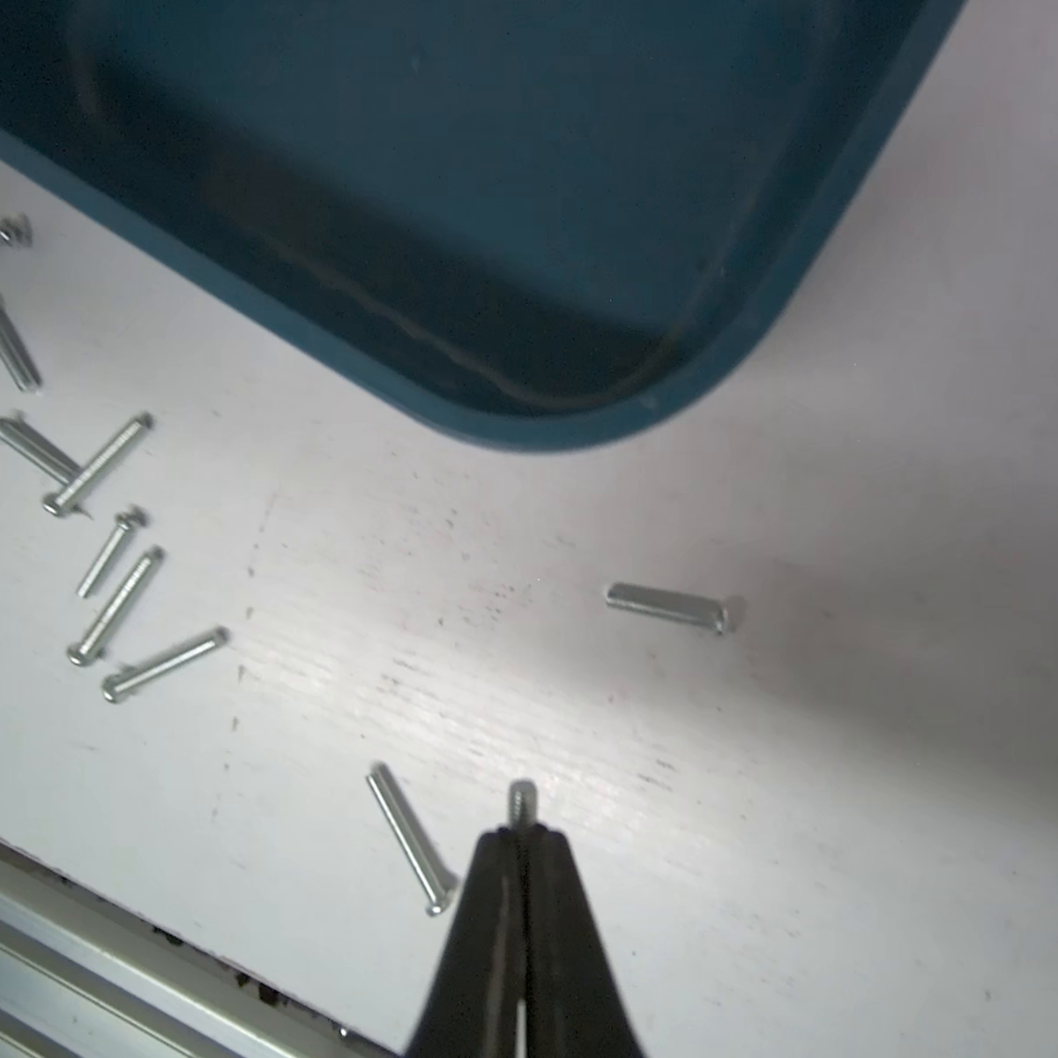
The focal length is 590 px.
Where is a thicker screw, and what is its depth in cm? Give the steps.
Pixel: (89, 648)
Edge pixels: (75, 663), (163, 551)
Size in the image = √((163 − 75)² + (663 − 551)²) = 142 px
Physical size ≈ 4.8 cm
Distance = focal length × physical size ÷ size in the image = 590 × 4.8 ÷ 142 = 19.9 cm
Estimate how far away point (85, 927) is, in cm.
20.9
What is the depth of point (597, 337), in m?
0.17
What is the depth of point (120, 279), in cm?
19.9
